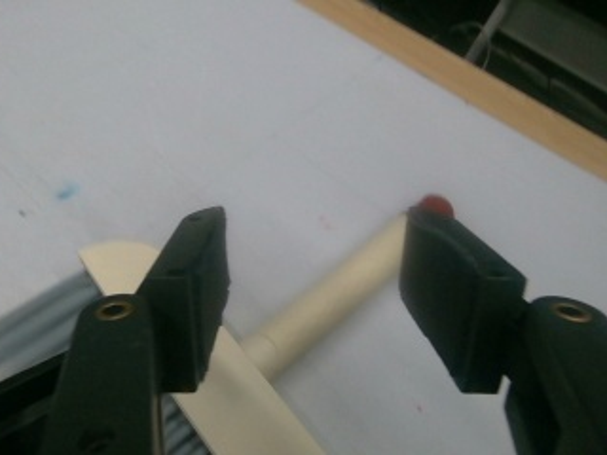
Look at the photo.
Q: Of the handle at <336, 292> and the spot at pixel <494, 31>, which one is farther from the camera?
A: In terms of distance to the camera, between the spot at pixel <494, 31> and the handle at <336, 292> the larger belongs to the spot at pixel <494, 31>.
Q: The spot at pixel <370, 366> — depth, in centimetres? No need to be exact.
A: The range from the camera to the spot at pixel <370, 366> is 20 centimetres.
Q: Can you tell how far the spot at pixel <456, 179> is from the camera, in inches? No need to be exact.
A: Along the camera's viewing axis, the spot at pixel <456, 179> is 11 inches out.
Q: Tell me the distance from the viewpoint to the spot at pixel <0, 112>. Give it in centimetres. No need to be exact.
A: The spot at pixel <0, 112> has a depth from the camera of 23 centimetres.
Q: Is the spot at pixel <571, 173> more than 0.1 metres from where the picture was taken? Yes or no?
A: yes
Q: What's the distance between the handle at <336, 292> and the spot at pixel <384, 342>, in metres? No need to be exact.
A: Straight-line distance, the handle at <336, 292> to the spot at pixel <384, 342>: 0.03 metres.
